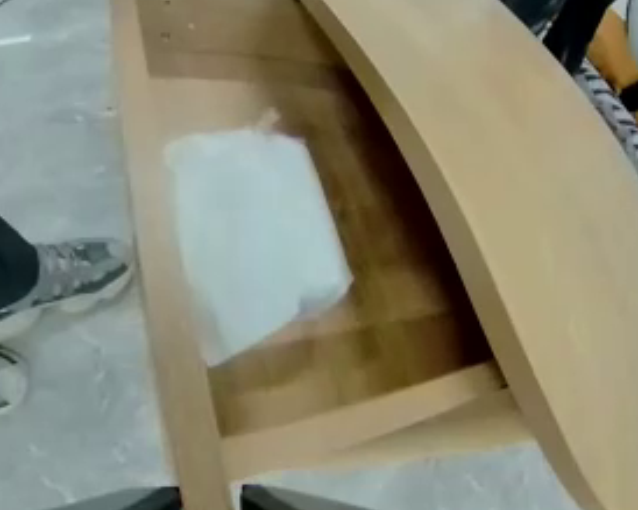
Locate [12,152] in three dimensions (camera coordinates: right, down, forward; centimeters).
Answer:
(-55.5, -22.5, 49.9)

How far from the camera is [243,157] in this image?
177mm

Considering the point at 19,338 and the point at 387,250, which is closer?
the point at 387,250

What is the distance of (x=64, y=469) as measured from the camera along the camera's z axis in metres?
0.327

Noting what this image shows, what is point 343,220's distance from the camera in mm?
265

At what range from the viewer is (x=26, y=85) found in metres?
0.583

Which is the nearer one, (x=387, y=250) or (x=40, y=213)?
(x=387, y=250)

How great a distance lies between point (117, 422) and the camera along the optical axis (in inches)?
15.38

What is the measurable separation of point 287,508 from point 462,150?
0.186 meters

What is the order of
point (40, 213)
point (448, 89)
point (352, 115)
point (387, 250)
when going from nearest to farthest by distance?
point (448, 89) < point (387, 250) < point (352, 115) < point (40, 213)

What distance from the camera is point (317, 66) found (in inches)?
13.59

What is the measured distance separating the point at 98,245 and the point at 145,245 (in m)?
0.424

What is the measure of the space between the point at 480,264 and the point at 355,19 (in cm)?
17.8

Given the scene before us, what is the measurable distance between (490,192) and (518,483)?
2.557 ft

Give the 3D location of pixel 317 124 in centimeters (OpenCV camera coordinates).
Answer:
(0.2, -11.2, 30.6)

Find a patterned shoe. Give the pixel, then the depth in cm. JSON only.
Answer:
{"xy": [82, 273], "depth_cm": 41.5}

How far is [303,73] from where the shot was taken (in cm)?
33.3

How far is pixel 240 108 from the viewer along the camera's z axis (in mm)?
278
